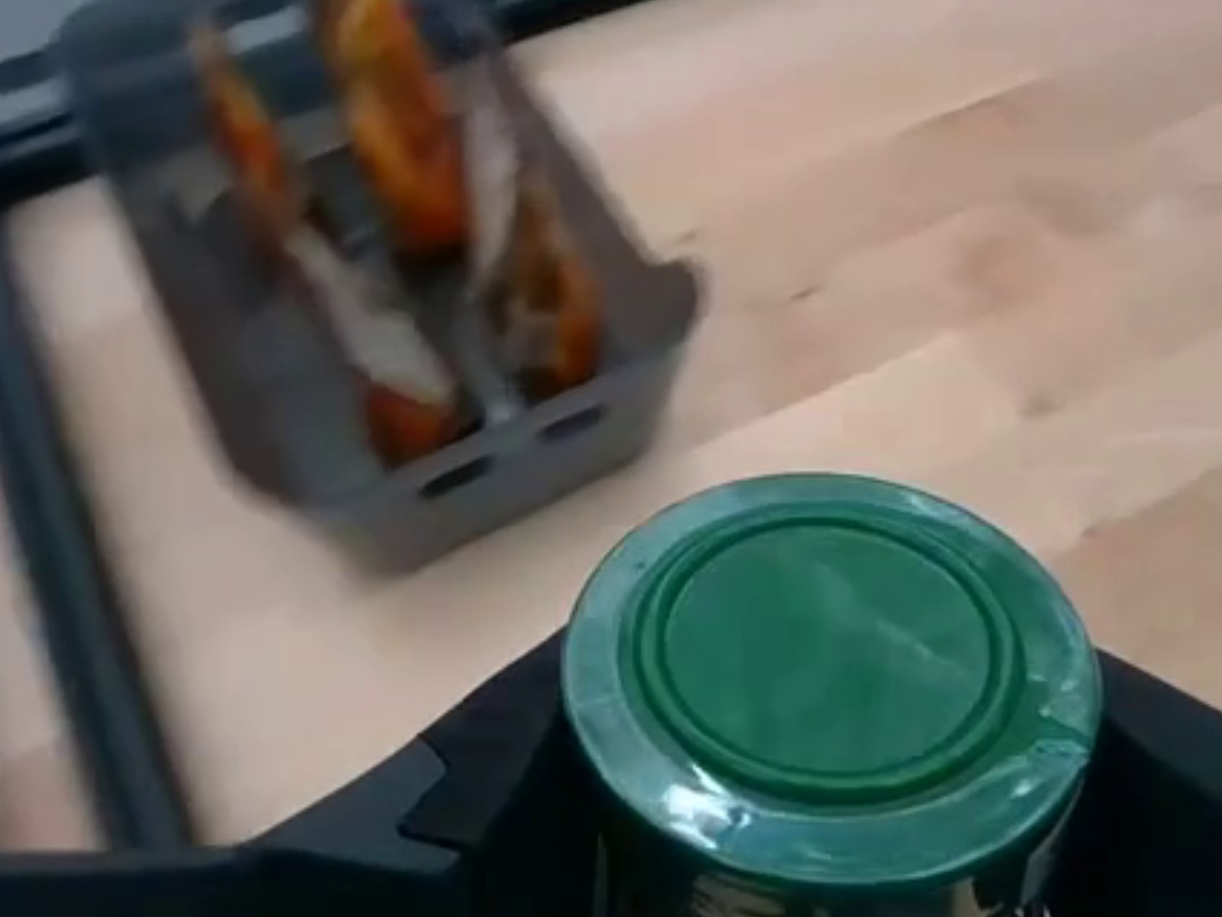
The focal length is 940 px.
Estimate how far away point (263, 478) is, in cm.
23.9
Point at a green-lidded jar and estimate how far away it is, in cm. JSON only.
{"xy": [829, 728], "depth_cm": 7.5}
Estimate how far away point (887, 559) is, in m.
0.087
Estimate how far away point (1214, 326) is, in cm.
37.3
